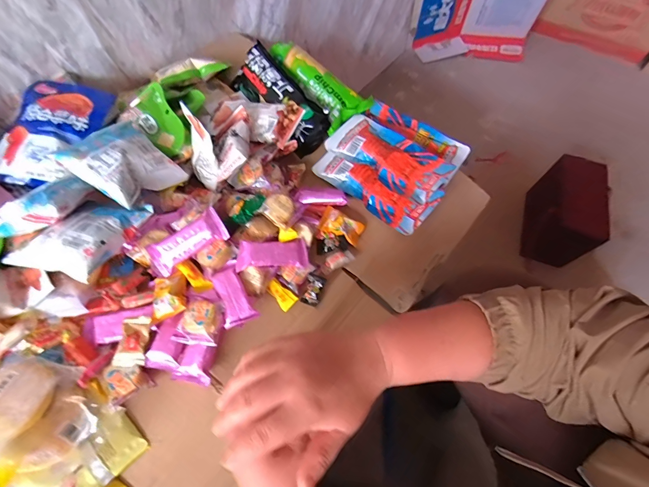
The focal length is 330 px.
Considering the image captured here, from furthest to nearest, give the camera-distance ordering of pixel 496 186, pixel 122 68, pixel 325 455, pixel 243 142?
pixel 496 186 > pixel 122 68 > pixel 243 142 > pixel 325 455

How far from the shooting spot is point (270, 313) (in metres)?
0.448

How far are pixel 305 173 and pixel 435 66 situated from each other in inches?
46.18

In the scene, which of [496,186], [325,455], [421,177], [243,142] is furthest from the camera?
[496,186]

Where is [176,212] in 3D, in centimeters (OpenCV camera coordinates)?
(-21.1, -4.4, 46.4)

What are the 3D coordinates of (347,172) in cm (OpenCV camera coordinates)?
(3.8, -11.7, 53.8)

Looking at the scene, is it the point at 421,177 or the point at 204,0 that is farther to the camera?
the point at 204,0

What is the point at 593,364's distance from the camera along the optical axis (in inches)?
10.80

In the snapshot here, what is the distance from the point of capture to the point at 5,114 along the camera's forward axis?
492 mm

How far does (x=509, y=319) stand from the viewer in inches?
12.70

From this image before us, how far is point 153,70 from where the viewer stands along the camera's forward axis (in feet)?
2.043

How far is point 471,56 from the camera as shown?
4.562 feet

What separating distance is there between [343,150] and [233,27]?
0.409 meters

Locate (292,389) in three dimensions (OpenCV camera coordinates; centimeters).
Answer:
(-2.7, 12.2, 27.3)

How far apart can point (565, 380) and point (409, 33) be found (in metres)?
1.411

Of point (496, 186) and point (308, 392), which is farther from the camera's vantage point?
point (496, 186)

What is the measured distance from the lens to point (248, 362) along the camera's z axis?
29.9cm

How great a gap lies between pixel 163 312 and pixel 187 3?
0.544 m

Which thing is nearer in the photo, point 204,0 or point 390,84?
point 204,0

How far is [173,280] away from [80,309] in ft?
0.343

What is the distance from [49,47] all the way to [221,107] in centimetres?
24.9

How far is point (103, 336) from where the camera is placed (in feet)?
1.285

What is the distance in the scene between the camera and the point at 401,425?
0.761 meters
